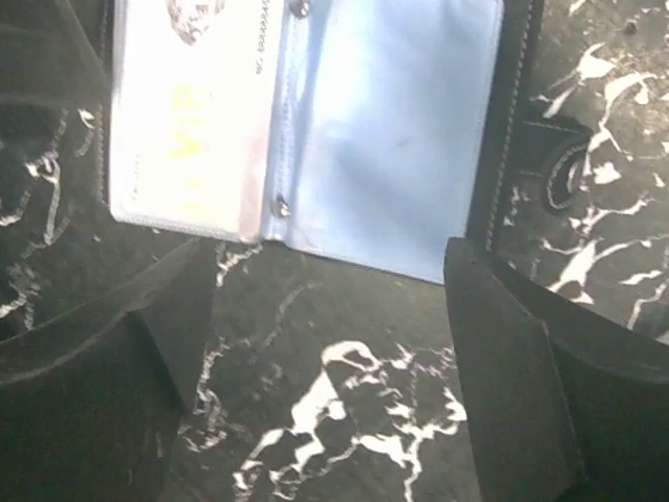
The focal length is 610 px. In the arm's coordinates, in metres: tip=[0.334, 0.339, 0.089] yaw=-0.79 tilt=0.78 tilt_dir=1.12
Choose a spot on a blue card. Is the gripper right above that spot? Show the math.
Blue card: pixel (394, 130)
Going straight down, the gripper lands at: (386, 201)
Error right in the image ≈ 0.002 m
Error up in the image ≈ 0.025 m
Image right, in the arm's axes = (cos(yaw), sin(yaw)) = (cos(-0.79), sin(-0.79)) = (0.704, -0.710)
Image up, in the arm's axes = (-sin(yaw), cos(yaw)) = (0.710, 0.704)
Move = error right × image right + error up × image up = 0.002 × (0.704, -0.710) + 0.025 × (0.710, 0.704) = (0.019, 0.016) m
Goal = tip + move = (0.334, 0.339) + (0.019, 0.016) = (0.353, 0.355) m
Distance to move = √(0.019² + 0.016²) = 0.025 m
Lined up (within 0.02 m)? 0.025 ≥ 0.02, so no
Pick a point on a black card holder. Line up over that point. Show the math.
Black card holder: pixel (520, 80)
Going straight down, the gripper lands at: (386, 201)
Error right in the image ≈ 0.042 m
Error up in the image ≈ 0.040 m
Image right, in the arm's axes = (cos(yaw), sin(yaw)) = (cos(-0.79), sin(-0.79)) = (0.704, -0.710)
Image up, in the arm's axes = (-sin(yaw), cos(yaw)) = (0.710, 0.704)
Move = error right × image right + error up × image up = 0.042 × (0.704, -0.710) + 0.040 × (0.710, 0.704) = (0.058, -0.002) m
Goal = tip + move = (0.334, 0.339) + (0.058, -0.002) = (0.392, 0.337) m
Distance to move = √(0.058² + (-0.002)²) = 0.058 m
Lined up to begin with (within 0.02 m)? 0.058 ≥ 0.02, so no
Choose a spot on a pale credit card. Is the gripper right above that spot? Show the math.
Pale credit card: pixel (190, 108)
Going straight down, the gripper lands at: (386, 201)
Error right in the image ≈ -0.069 m
Error up in the image ≈ 0.032 m
Image right, in the arm's axes = (cos(yaw), sin(yaw)) = (cos(-0.79), sin(-0.79)) = (0.704, -0.710)
Image up, in the arm's axes = (-sin(yaw), cos(yaw)) = (0.710, 0.704)
Move = error right × image right + error up × image up = -0.069 × (0.704, -0.710) + 0.032 × (0.710, 0.704) = (-0.026, 0.072) m
Goal = tip + move = (0.334, 0.339) + (-0.026, 0.072) = (0.308, 0.411) m
Distance to move = √((-0.026)² + 0.072²) = 0.077 m
Lined up (within 0.02 m)? 0.077 ≥ 0.02, so no
